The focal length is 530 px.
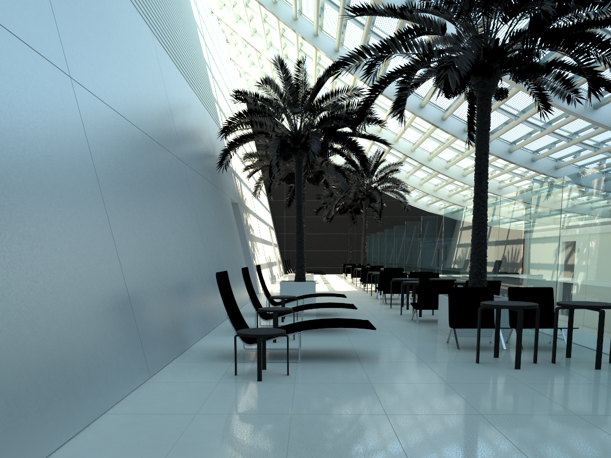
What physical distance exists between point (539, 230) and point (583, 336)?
1915mm

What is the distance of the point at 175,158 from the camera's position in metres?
10.2

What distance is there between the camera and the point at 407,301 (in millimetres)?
13336

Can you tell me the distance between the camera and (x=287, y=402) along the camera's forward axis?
4.74m

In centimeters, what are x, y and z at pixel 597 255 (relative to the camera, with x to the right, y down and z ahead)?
(421, 39, 766)

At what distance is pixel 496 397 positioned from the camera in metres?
4.92

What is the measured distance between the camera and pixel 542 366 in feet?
20.9

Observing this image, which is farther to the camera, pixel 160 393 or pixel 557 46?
pixel 557 46

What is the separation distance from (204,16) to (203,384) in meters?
21.0

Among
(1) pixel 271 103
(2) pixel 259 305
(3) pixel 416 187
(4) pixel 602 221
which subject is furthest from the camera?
(3) pixel 416 187

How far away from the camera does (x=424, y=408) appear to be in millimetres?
4528

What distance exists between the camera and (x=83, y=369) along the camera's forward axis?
167 inches

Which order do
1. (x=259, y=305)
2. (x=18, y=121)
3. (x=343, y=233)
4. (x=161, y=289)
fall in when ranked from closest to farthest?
(x=18, y=121), (x=161, y=289), (x=259, y=305), (x=343, y=233)

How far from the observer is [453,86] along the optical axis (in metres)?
7.96

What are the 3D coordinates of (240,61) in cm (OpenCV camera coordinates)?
(-386, -979, 3377)

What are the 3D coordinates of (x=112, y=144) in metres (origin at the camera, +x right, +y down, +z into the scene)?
(-2.33, -1.00, 6.69)

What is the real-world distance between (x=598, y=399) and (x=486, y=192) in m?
5.14

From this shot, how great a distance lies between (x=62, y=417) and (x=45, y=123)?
2.65 meters

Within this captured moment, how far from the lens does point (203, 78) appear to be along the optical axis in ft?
57.8

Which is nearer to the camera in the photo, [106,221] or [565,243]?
[106,221]

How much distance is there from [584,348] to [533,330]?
3.83 feet

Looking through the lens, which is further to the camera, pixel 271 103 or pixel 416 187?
pixel 416 187

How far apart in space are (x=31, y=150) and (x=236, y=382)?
2.90 metres
